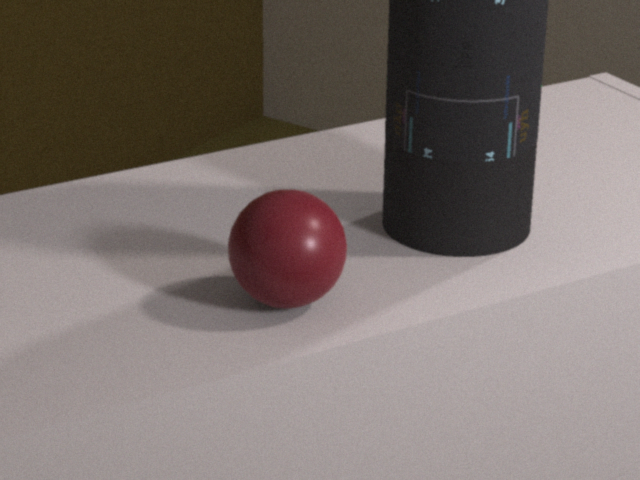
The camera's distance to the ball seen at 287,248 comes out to 53.3 centimeters.
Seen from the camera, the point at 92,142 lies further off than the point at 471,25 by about 330.9 centimeters.
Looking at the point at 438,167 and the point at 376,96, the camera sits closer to the point at 438,167.
